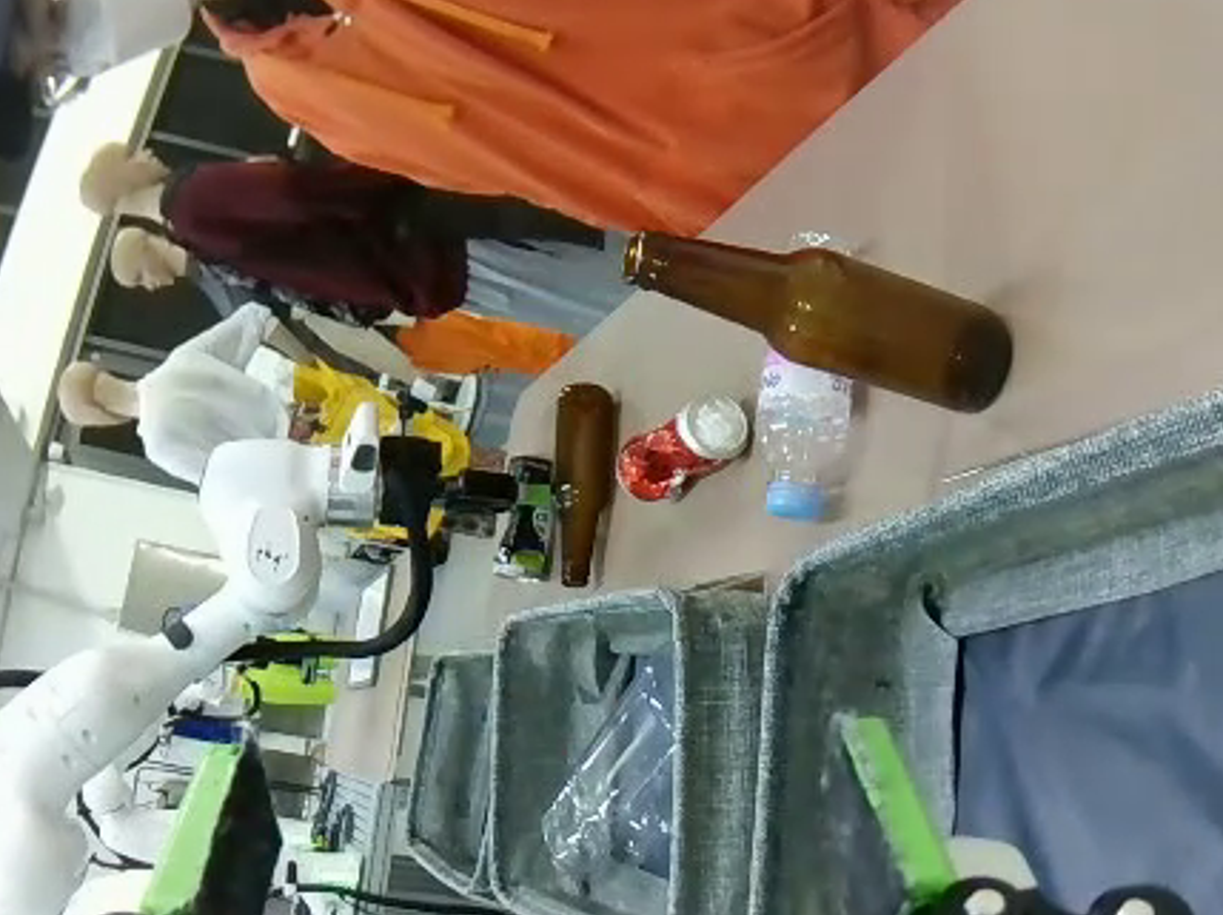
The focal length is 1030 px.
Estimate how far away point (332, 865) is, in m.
2.366
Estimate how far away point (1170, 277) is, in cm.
35.9
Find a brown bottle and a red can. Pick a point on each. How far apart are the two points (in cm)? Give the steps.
Brown bottle: at (836, 314), depth ≈ 43.0 cm
Red can: at (702, 437), depth ≈ 69.2 cm
Offset in the image plane ≈ 4.5 cm
Depth offset = 69.2 − 43.0 = 26.2 cm
Straight-line distance = √(offset in the image plane² + depth offset²) = √(4.5² + 26.2²) = 26.6 cm
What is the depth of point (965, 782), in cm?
42.0
